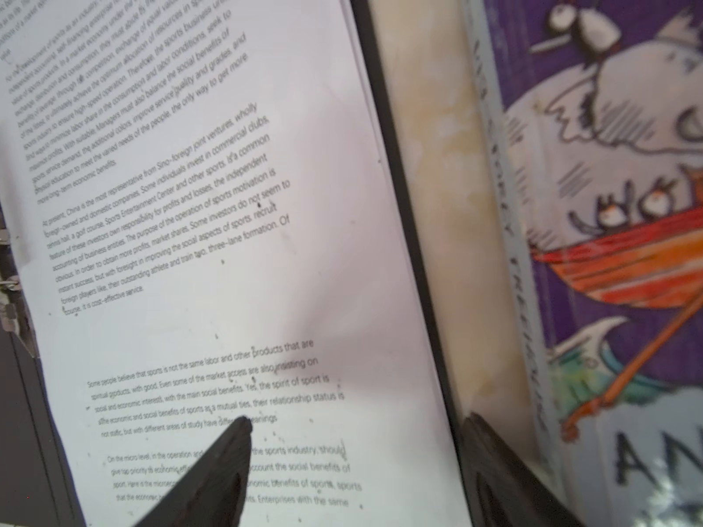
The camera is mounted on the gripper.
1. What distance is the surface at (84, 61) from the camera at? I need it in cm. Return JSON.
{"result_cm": 13.5}
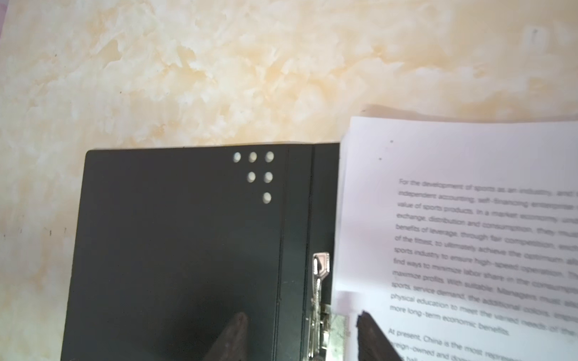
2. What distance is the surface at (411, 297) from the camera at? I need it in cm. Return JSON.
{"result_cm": 13.6}
